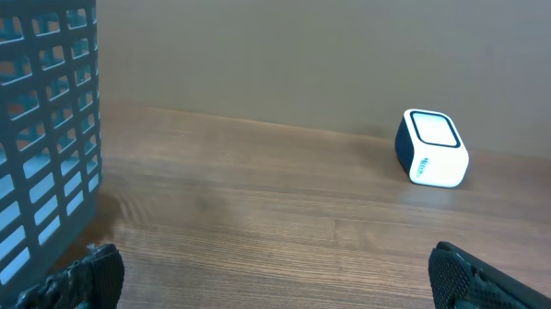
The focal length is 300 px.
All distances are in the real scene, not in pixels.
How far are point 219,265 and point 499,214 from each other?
1.342 feet

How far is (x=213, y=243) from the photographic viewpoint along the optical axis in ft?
1.06

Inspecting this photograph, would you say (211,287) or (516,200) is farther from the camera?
(516,200)

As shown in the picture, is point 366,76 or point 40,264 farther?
point 366,76

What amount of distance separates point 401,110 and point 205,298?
50.7 cm

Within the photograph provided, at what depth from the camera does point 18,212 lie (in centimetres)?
20.9

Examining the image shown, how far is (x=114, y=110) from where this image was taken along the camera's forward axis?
584 mm

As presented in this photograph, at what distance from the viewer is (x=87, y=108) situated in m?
0.28

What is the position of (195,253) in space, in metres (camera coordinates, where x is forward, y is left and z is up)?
(0.308, 0.082, -0.102)

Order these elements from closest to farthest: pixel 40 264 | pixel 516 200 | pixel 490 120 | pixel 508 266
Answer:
pixel 40 264
pixel 508 266
pixel 516 200
pixel 490 120

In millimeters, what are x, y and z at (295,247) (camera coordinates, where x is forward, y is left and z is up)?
(332, -22, -104)

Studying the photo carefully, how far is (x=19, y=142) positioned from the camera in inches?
8.38

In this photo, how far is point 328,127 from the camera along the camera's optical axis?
0.63m

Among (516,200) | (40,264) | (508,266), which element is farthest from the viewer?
(516,200)

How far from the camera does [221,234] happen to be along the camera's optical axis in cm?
33.6

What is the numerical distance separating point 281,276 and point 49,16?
29.1 cm

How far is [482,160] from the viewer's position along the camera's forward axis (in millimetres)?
587

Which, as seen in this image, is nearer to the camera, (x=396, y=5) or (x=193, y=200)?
(x=193, y=200)

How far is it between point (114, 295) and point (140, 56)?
0.58 metres

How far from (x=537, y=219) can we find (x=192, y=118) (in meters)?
0.60

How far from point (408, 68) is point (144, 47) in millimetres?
500

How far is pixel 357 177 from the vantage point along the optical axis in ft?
1.57

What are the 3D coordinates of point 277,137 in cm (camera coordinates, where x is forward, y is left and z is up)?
(56.5, -0.4, 3.2)
